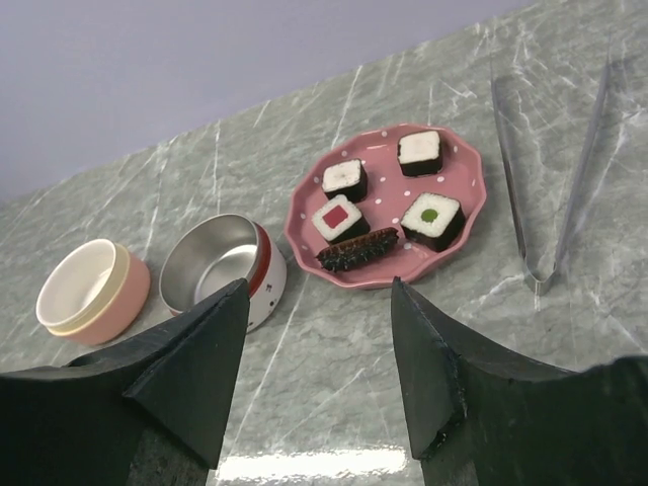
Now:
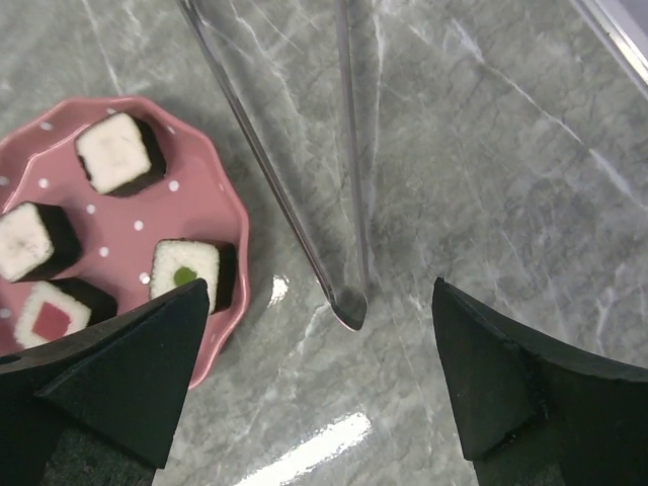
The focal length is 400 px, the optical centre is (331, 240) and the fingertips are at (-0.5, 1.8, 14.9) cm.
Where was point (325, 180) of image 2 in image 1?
[547, 203]
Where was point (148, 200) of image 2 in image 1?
[420, 182]
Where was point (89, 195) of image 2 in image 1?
[386, 171]
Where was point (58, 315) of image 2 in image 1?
[341, 213]
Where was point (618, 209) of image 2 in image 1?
out of view
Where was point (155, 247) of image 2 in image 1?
[418, 196]
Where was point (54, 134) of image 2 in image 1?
[385, 139]
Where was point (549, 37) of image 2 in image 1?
out of view
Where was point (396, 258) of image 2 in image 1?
[588, 263]
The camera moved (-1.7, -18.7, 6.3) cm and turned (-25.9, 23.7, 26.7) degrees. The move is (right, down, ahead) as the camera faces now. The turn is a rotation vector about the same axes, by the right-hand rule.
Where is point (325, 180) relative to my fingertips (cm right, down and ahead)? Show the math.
Same point in image 1: (547, 203)
Lens distortion: small
Corrected for the turn = (547, 203) rotated by (25.9, -23.7, -26.7) degrees = (303, -49)
Parallax in y = -49 - 180 = -229 px
Pixels from centre = -49 - 240 = -289 px
Depth = (focal length · move down - pixels from centre · move ahead) / parallax = (400 · (-18.7) - (-289) · 6.3) / (-229) = (-7480 - (-1820.7)) / (-229) = -5659.3 / (-229) = 24.7 cm
Right of the camera = (x - centre x) · depth / focal length = (325 - 331) · 24.7 / 400 = -0.4 cm
Down from the camera = (y - centre y) · depth / focal length = (180 - 240) · 24.7 / 400 = -3.7 cm
Offset = (right, down, depth) - fingertips = (-0.4, -3.7, 24.7) - (-0.5, 1.8, 14.9) = (0.1, -5.5, 9.8) cm
Between the fingers? no
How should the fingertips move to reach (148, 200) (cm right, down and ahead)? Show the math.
Same point in image 1: (420, 182)
Lens distortion: small
Corrected for the turn = (420, 182) rotated by (25.9, -23.7, -26.7) degrees = (163, -30)
Parallax in y = -30 - 200 = -230 px
Pixels from centre = -30 - 240 = -270 px
Depth = (focal length · move down - pixels from centre · move ahead) / parallax = (400 · (-18.7) - (-270) · 6.3) / (-230) = (-7480 - (-1701)) / (-230) = -5779 / (-230) = 25.1 cm
Right of the camera = (x - centre x) · depth / focal length = (148 - 331) · 25.1 / 400 = -11.5 cm
Down from the camera = (y - centre y) · depth / focal length = (200 - 240) · 25.1 / 400 = -2.5 cm
Offset = (right, down, depth) - fingertips = (-11.5, -2.5, 25.1) - (-0.5, 1.8, 14.9) = (-11.0, -4.3, 10.2) cm
Between the fingers? no
